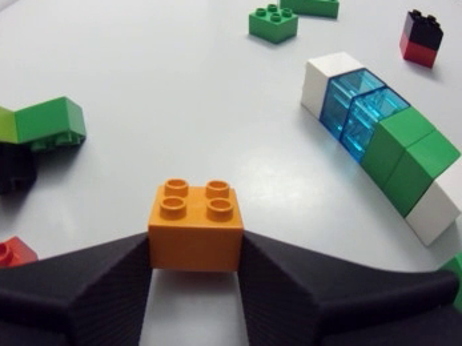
To help a person at the camera spot the orange brick seen at (196, 216), should I tell them it's right or left of the small white brick seen at (332, 65)?
Left
Which way would a fan aimed from the small white brick seen at (332, 65) at the orange brick seen at (196, 216) push the air, right or left as seen by the camera?
Left
Treating the picture as a map oriented with south at the top, which is further south: the orange brick seen at (196, 216) or the small white brick seen at (332, 65)?
The small white brick
To stretch a string straight from the camera to one object, which needs the longer string, the small white brick seen at (332, 65) or the orange brick seen at (196, 216)?
The small white brick
